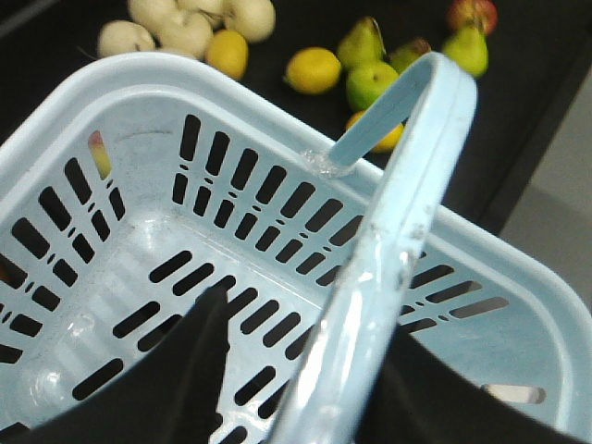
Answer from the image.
### Does the spot at pixel [129, 221] lie beyond 80 centimetres of the camera?
A) No B) Yes
A)

### How much is the distance from the spot at pixel [109, 399] to the spot at pixel [129, 221]?
A) 54.1 centimetres B) 109.1 centimetres C) 26.9 centimetres
C)

### As seen in the photo, which lies farther from the camera: the spot at pixel [339, 68] or the spot at pixel [165, 328]?
A) the spot at pixel [165, 328] B) the spot at pixel [339, 68]
B)

